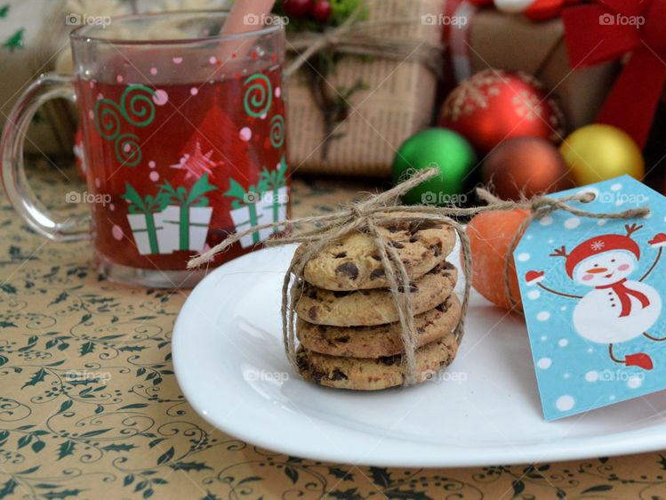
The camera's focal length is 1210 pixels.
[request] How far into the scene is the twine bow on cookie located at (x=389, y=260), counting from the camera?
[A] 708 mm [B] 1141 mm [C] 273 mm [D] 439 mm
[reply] [D]
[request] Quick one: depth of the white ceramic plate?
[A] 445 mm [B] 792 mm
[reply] [A]
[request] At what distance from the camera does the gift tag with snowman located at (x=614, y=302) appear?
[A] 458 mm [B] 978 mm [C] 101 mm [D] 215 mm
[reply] [A]
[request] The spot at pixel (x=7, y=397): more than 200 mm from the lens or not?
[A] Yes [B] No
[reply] [A]
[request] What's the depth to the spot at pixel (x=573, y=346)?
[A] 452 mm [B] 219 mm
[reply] [A]
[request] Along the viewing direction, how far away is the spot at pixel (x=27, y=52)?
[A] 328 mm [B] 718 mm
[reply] [B]
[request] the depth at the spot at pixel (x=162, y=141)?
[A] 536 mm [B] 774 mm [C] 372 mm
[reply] [A]
